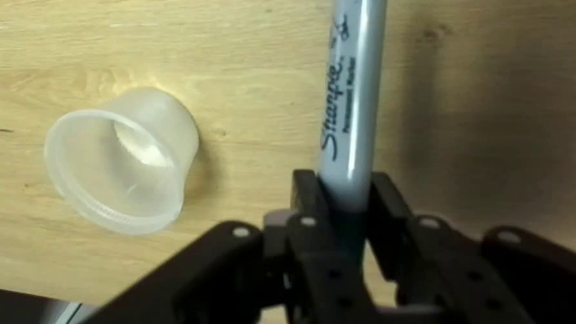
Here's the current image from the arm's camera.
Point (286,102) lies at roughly 378 mm from the camera.
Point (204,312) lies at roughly 102 mm from the camera.
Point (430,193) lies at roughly 397 mm from the camera.
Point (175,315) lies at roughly 90 mm from the camera.
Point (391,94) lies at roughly 357 mm from the camera.
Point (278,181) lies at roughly 424 mm from the camera.
